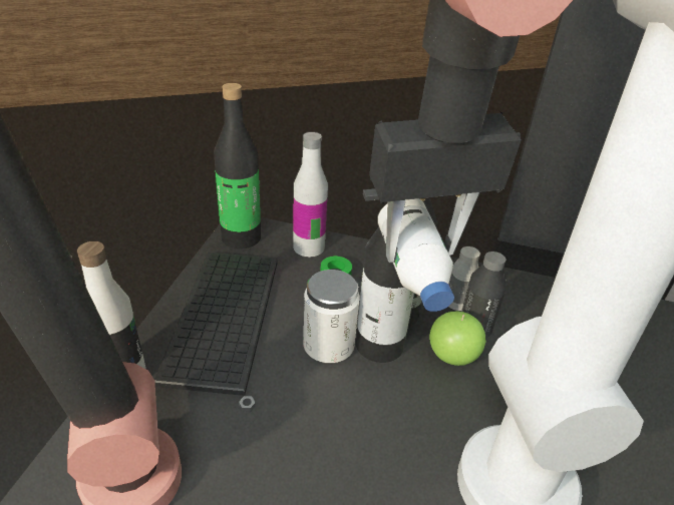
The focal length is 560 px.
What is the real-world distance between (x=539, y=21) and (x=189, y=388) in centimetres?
63.8

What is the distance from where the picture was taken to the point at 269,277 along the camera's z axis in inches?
38.22

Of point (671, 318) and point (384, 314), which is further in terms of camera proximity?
point (671, 318)

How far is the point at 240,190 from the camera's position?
97.4 cm

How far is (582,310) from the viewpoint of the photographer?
0.476 m

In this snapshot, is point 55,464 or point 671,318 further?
point 671,318

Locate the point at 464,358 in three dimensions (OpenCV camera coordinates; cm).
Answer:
(18.4, 15.3, 81.6)

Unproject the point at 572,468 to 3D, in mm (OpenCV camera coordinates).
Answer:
(237, 218, 571)

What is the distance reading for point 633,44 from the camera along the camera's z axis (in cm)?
171.4

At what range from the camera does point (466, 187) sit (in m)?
0.502

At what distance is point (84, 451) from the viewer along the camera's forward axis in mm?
546

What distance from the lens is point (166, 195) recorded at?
237.6cm

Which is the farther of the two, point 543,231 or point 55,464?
point 543,231

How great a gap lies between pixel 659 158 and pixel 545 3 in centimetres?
13.0

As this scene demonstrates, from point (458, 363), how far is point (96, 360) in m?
0.512

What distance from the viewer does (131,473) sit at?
0.589m

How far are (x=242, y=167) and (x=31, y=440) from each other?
39.95 inches
